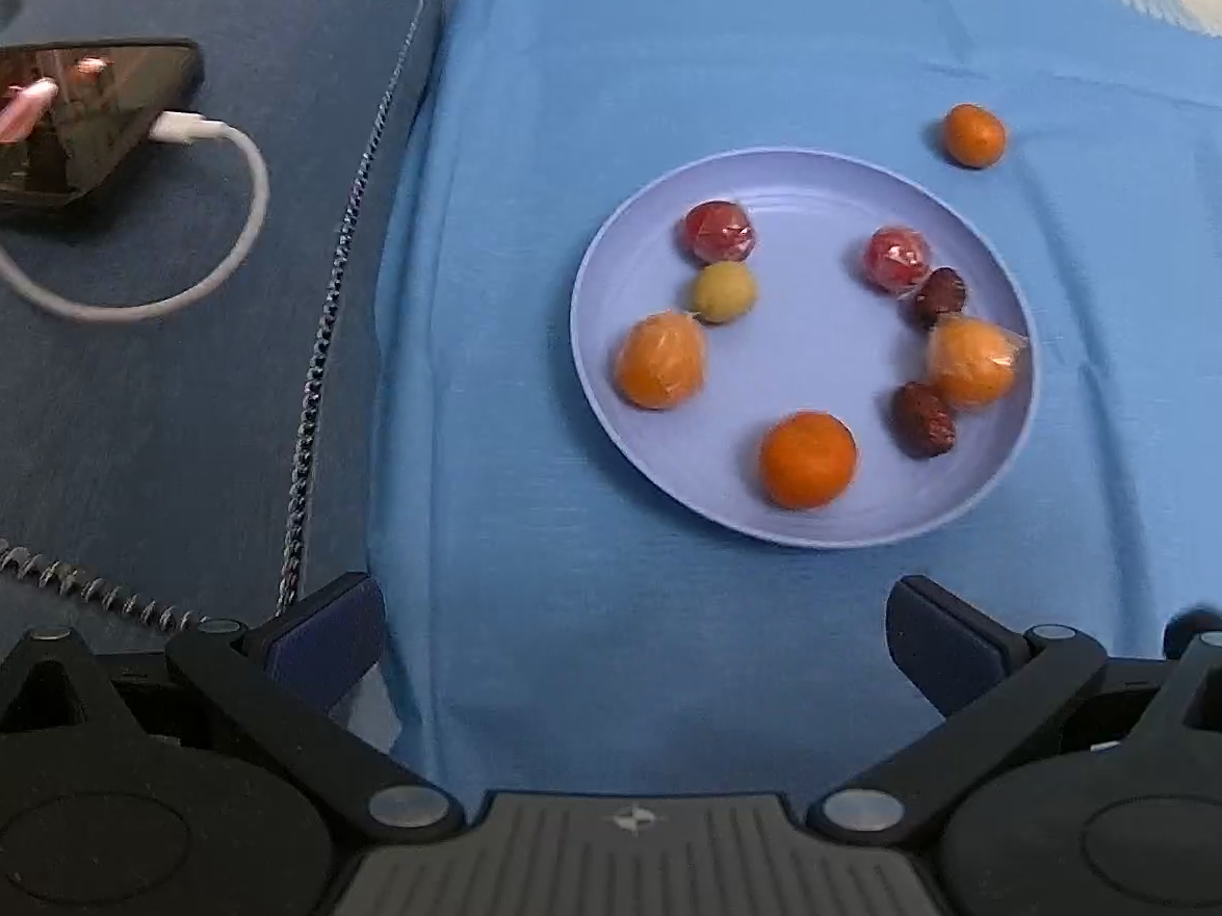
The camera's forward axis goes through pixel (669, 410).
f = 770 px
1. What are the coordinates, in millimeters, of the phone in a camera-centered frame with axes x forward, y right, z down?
180, -196, -85
